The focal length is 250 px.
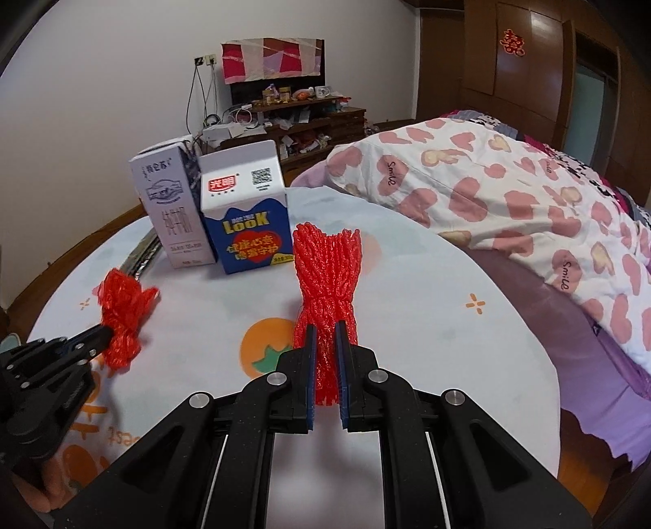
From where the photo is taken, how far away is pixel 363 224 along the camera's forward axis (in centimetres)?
26.8

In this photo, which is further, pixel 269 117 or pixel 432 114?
pixel 432 114

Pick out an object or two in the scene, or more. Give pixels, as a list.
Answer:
- red foam net (327, 277)

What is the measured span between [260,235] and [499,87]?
130.56 inches

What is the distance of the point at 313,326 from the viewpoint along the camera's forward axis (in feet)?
0.37

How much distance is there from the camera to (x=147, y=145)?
1364 millimetres

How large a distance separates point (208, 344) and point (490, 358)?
21.8 cm

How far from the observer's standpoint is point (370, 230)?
0.26 m

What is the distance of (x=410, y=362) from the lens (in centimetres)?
15.8

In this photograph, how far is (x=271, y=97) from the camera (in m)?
1.50

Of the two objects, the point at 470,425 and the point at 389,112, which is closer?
the point at 470,425

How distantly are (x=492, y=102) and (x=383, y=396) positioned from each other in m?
3.40

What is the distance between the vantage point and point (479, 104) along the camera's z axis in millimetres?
2145

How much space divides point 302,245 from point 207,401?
0.360 ft

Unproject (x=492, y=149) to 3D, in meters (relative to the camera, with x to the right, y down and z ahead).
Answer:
(0.617, -0.424, 0.683)

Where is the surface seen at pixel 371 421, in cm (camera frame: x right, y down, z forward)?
(1.5, 4.5, 6.2)

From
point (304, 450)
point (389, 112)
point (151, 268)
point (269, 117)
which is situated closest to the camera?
point (304, 450)

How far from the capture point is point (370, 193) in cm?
71.3
